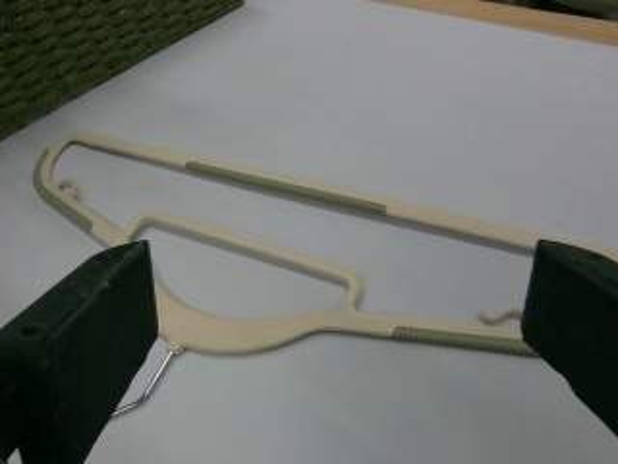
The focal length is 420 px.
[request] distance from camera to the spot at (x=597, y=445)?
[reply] 6.6 inches
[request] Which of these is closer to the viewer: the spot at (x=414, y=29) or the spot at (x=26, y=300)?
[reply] the spot at (x=26, y=300)
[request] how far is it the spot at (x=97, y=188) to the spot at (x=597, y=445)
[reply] 12.8 inches
